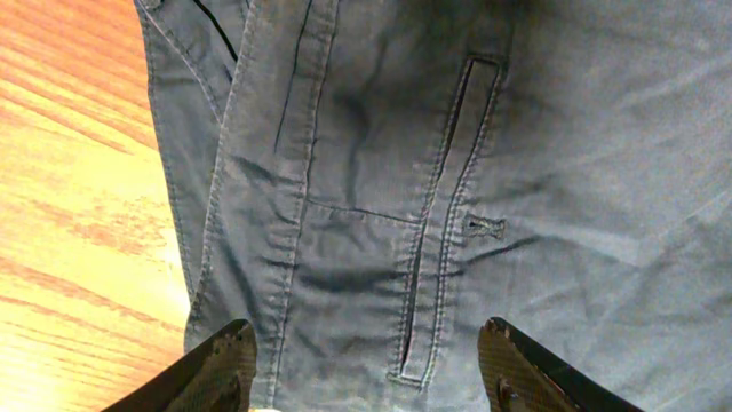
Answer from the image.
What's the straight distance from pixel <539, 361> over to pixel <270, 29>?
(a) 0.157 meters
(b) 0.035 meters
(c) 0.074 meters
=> (a) 0.157 meters
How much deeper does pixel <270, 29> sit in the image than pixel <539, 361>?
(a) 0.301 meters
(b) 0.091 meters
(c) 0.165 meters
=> (b) 0.091 meters
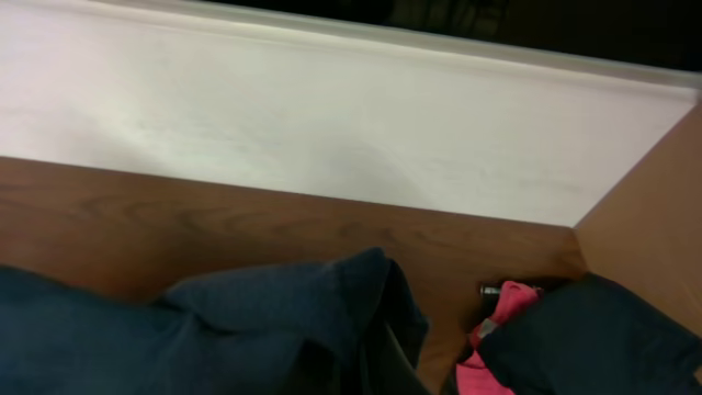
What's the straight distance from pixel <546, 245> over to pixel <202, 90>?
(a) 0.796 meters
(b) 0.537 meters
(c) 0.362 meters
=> (a) 0.796 meters
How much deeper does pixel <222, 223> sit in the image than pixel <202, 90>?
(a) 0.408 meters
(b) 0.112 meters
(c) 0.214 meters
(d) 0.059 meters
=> (b) 0.112 meters
